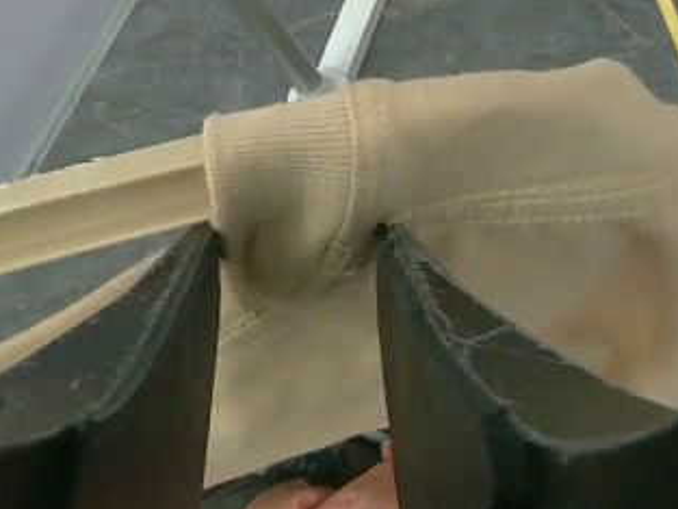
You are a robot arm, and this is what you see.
range to the point at <416, 289>:
11.4 centimetres
closer to camera (the point at <235, 57> vs the point at <429, 390>):
the point at <429, 390>
sensor-to-point at <393, 157> distance:
14.5 centimetres
nearest to cam (the point at <9, 137>|the point at <42, 367>):
the point at <42, 367>
camera-to-point at <230, 390> distance:
17.5 centimetres
the point at <42, 367> / the point at <9, 137> distance:
84.4 centimetres
distance between the point at <235, 57> and the point at <393, 157>:
66.3 centimetres
